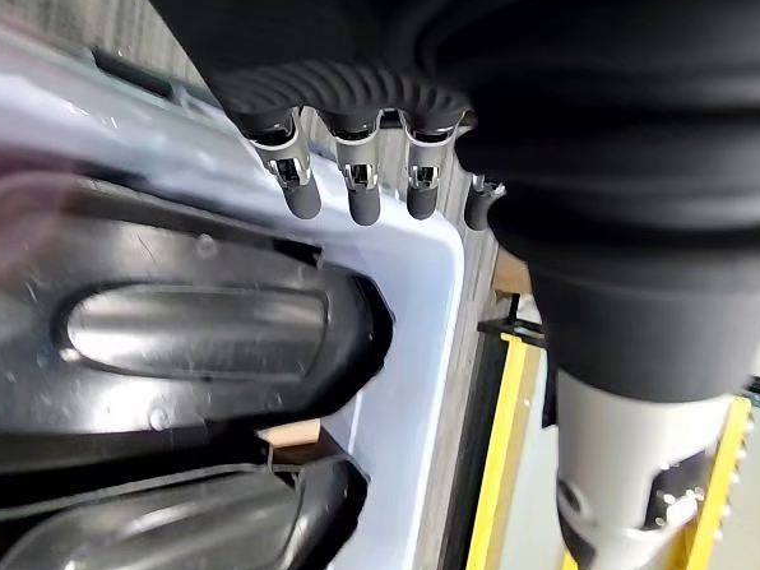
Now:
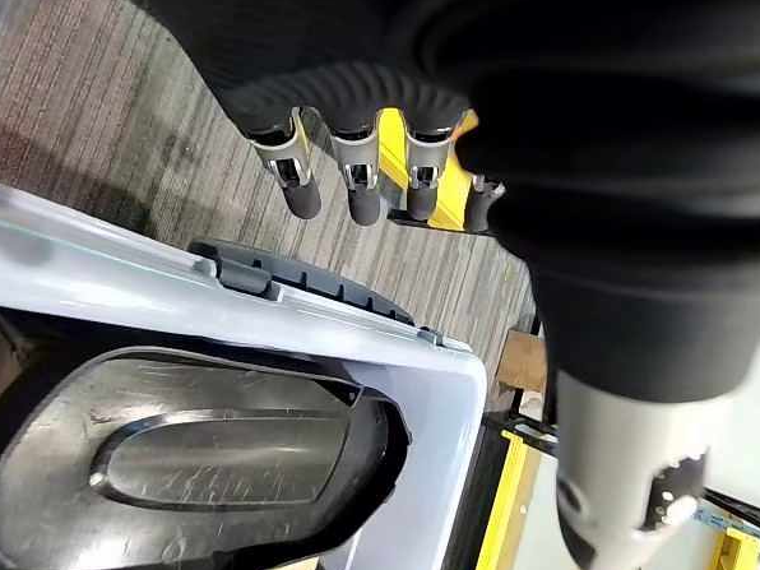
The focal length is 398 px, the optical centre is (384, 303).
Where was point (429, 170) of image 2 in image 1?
on the gripper
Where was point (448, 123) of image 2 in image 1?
on the gripper
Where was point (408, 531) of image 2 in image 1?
[403, 403]
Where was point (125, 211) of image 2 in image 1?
hidden
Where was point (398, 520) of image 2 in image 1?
[392, 396]
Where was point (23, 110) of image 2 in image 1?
out of view
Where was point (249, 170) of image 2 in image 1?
hidden
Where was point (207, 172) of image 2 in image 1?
hidden
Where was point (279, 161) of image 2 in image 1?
on the gripper
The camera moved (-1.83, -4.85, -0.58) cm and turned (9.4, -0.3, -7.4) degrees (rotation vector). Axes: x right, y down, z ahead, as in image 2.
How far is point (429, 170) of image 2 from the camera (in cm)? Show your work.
In image 1: it moves with the camera, so can't triangulate
Depth by eye ~ 17.3 cm
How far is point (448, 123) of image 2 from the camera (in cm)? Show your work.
In image 1: it moves with the camera, so can't triangulate
Depth by eye ~ 11.5 cm
